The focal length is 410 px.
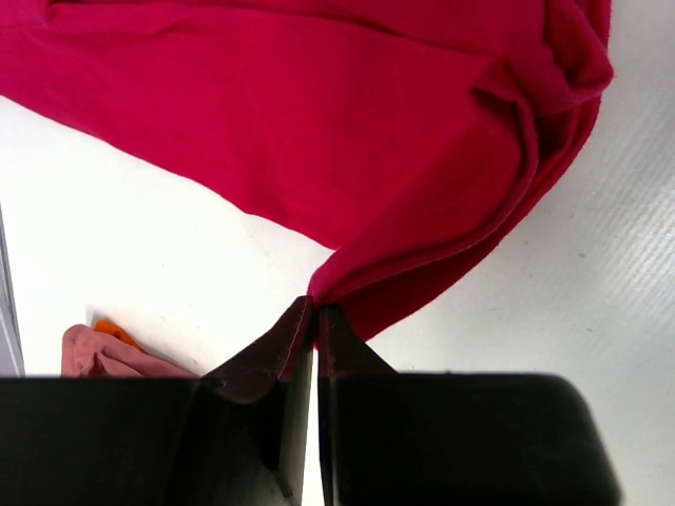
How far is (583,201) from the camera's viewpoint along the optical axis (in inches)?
7.36

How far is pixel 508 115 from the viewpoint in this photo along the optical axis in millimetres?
176

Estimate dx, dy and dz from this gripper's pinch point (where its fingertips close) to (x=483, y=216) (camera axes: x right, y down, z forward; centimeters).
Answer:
(6.8, -3.5, 2.1)

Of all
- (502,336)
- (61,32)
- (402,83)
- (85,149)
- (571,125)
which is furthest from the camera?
(85,149)

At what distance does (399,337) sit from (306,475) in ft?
0.560

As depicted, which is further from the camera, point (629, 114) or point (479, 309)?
point (479, 309)

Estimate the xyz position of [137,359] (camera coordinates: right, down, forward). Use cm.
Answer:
(-18.3, 9.4, 38.4)

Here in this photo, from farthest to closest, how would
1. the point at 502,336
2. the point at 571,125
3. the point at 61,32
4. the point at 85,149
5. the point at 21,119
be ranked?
1. the point at 21,119
2. the point at 85,149
3. the point at 61,32
4. the point at 502,336
5. the point at 571,125

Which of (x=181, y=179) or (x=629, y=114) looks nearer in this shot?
(x=629, y=114)

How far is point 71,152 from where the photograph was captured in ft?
1.157

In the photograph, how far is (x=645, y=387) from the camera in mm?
201

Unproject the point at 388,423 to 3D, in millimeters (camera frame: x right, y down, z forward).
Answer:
(4, 13, 32)

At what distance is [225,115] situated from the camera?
0.257 meters

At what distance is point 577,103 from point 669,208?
63 millimetres

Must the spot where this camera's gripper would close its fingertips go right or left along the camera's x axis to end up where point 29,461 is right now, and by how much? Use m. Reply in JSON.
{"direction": "left", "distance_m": 0.017}

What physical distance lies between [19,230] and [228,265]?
295 mm

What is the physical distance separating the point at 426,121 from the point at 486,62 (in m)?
0.037

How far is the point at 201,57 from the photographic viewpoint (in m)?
0.249

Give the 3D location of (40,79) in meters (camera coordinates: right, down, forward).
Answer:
(-0.234, -0.144, 0.326)

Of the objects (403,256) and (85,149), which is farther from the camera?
(85,149)

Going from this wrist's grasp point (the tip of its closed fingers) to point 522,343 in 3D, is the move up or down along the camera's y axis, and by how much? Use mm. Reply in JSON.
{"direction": "down", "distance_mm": 29}

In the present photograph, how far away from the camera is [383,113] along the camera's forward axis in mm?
213

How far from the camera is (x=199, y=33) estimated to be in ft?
0.797

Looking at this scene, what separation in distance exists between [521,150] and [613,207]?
53 millimetres

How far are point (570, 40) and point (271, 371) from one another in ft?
0.532

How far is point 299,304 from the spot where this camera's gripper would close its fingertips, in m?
0.018

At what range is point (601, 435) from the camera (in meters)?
0.219
